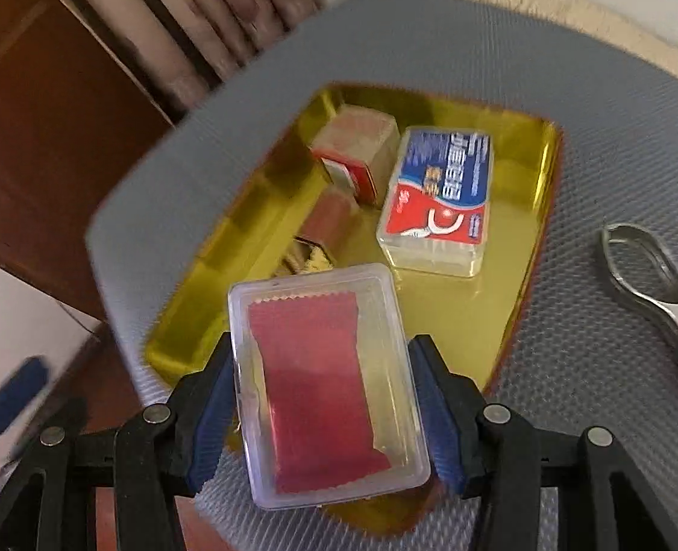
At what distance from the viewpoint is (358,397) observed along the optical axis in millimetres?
104

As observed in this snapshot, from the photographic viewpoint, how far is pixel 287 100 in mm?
332

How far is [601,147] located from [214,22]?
26.01 inches

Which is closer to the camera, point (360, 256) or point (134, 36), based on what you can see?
point (360, 256)

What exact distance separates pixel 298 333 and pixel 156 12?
2.209 feet

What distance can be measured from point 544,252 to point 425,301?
80mm

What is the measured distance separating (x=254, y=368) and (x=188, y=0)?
0.67 metres

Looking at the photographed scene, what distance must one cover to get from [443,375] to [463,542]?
133 millimetres

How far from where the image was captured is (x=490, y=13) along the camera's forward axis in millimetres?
308

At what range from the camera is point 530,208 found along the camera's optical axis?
0.685 ft

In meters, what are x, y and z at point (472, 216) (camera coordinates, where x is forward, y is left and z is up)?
(0.187, -0.071, 0.030)

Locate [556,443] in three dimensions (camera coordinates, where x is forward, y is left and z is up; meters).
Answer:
(0.070, -0.051, -0.041)

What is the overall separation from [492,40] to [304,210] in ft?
0.85

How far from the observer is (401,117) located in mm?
231

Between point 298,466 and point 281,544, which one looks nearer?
point 298,466

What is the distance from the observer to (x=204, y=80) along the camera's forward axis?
61.8 centimetres

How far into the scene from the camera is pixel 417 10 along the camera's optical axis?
1.129 feet

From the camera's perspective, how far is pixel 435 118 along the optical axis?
0.723ft

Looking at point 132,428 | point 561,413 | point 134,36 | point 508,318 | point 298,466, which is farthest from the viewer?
point 134,36

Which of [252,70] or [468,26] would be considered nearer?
[468,26]

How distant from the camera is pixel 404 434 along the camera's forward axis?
0.10 meters

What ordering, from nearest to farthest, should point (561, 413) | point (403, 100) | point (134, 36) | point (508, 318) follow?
point (561, 413) < point (508, 318) < point (403, 100) < point (134, 36)

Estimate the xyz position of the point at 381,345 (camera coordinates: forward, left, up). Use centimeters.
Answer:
(10.9, -1.3, -2.1)
